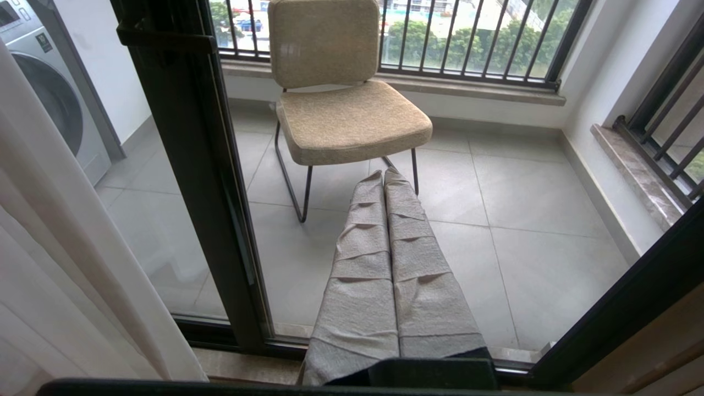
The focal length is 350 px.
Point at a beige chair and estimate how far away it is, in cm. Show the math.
Pixel: (340, 93)
Opposite edges: (275, 111), (412, 103)
Apparent size = sqrt((412 - 275)**2 + (111 - 103)**2) = 137 px
Real size ~ 62.2 cm
Distance from the camera = focal length * real size / apparent size = 350 * 62.2 / 137 = 158.9 cm
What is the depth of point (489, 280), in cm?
139.9
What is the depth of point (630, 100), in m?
1.701
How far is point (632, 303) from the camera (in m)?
0.787
